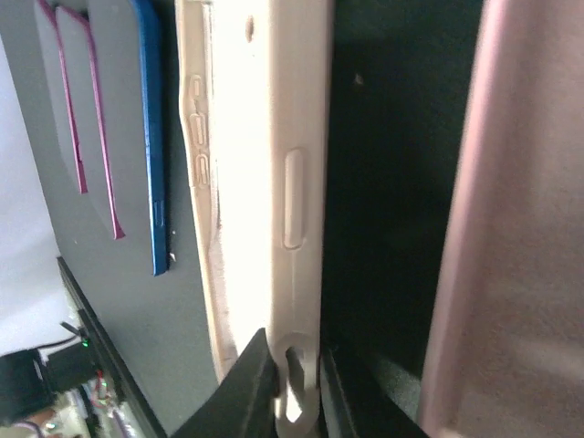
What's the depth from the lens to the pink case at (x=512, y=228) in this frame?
roughly 6.2 centimeters
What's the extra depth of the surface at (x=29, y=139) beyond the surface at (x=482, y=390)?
roughly 54.5 centimeters
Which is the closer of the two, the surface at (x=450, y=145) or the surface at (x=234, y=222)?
the surface at (x=450, y=145)
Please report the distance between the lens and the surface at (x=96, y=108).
roughly 21.5 centimeters
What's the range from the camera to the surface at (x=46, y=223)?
roughly 69.9 centimeters
